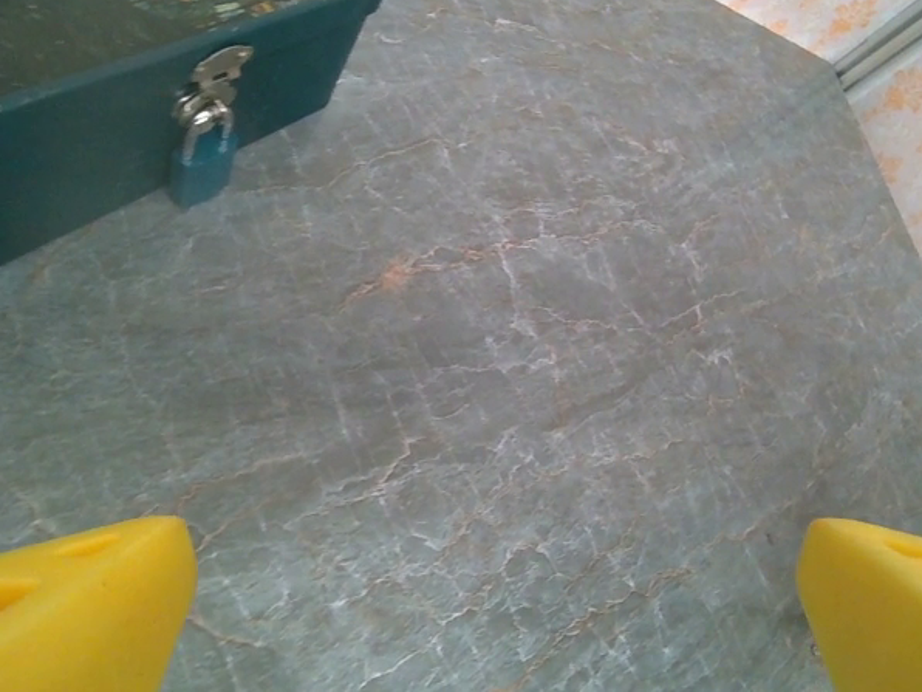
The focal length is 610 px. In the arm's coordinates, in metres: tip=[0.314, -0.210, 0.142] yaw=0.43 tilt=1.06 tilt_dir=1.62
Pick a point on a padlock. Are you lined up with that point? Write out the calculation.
Padlock: pixel (204, 158)
Going straight down, the gripper lands at: (274, 596)
Gap right in the image ≈ -0.053 m
Gap up in the image ≈ 0.136 m
Image right, in the arm's axes = (cos(yaw), sin(yaw)) = (cos(0.43), sin(0.43)) = (0.909, 0.417)
Image up, in the arm's axes = (-sin(yaw), cos(yaw)) = (-0.417, 0.909)
Move = gap right * image right + gap up * image up = -0.053 * (0.909, 0.417) + 0.136 * (-0.417, 0.909) = (-0.105, 0.102) m
Goal = tip + move = (0.314, -0.210) + (-0.105, 0.102) = (0.209, -0.108) m
Length of the move = sqrt((-0.105)^2 + 0.102^2) = 0.146 m
Lined up (within 0.02 m)? 0.146 >= 0.02, so no
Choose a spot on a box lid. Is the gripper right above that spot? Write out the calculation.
Box lid: pixel (81, 10)
Going straight down, the gripper lands at: (274, 596)
Gap right in the image ≈ -0.090 m
Gap up in the image ≈ 0.130 m
Image right, in the arm's axes = (cos(yaw), sin(yaw)) = (cos(0.43), sin(0.43)) = (0.909, 0.417)
Image up, in the arm's axes = (-sin(yaw), cos(yaw)) = (-0.417, 0.909)
Move = gap right * image right + gap up * image up = -0.090 * (0.909, 0.417) + 0.130 * (-0.417, 0.909) = (-0.136, 0.081) m
Goal = tip + move = (0.314, -0.210) + (-0.136, 0.081) = (0.178, -0.129) m
Length of the move = sqrt((-0.136)^2 + 0.081^2) = 0.158 m
Lined up (within 0.02 m)? 0.158 >= 0.02, so no
